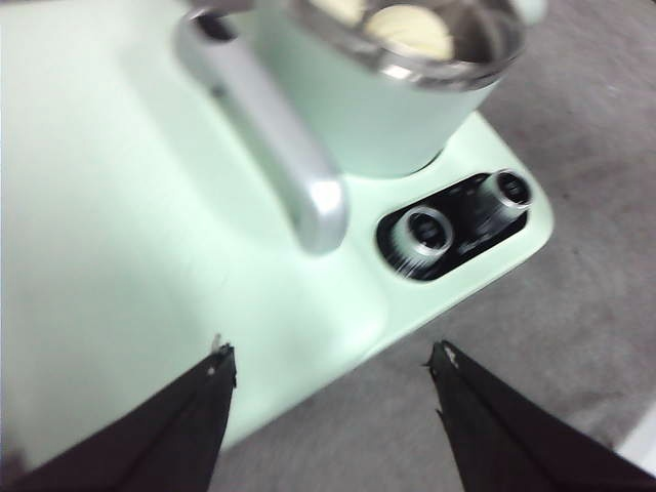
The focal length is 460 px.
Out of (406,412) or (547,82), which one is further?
(547,82)

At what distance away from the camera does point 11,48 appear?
235mm

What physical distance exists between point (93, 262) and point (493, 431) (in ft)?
0.561

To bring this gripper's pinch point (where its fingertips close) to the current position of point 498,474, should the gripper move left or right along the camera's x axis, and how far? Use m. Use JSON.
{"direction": "right", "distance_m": 0.033}

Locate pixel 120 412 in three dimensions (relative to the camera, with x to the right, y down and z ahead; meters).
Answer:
(-0.080, 0.062, 0.175)

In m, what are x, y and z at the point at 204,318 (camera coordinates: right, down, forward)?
(-0.056, 0.031, 0.200)

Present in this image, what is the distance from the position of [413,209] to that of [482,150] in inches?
4.19

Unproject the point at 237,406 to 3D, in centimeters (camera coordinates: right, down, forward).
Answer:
(-4.0, 6.5, 18.9)

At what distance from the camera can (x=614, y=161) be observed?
19.45 inches

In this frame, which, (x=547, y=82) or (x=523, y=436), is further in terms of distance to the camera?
(x=547, y=82)

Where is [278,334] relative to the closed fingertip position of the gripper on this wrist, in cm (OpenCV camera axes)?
(-2.6, 1.0, 8.4)

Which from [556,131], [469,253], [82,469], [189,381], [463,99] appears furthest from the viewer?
[556,131]

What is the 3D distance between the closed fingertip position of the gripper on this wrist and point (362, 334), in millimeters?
99

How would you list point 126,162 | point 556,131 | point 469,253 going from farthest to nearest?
point 556,131, point 469,253, point 126,162

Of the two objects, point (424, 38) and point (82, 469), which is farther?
point (424, 38)

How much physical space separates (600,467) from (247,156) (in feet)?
0.681

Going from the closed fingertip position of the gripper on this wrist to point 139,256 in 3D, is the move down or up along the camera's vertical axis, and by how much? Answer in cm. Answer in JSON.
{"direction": "up", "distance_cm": 2.5}

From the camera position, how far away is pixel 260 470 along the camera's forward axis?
26.1 cm

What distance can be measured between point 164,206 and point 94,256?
0.124 feet

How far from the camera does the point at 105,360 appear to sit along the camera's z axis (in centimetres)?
18.2

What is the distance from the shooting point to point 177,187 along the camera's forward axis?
8.91 inches

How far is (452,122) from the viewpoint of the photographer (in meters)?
0.282

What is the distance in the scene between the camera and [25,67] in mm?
232

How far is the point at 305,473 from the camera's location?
26.8cm

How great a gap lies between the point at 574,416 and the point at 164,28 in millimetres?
375

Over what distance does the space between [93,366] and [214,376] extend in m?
0.095

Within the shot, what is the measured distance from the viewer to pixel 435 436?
30.0 cm
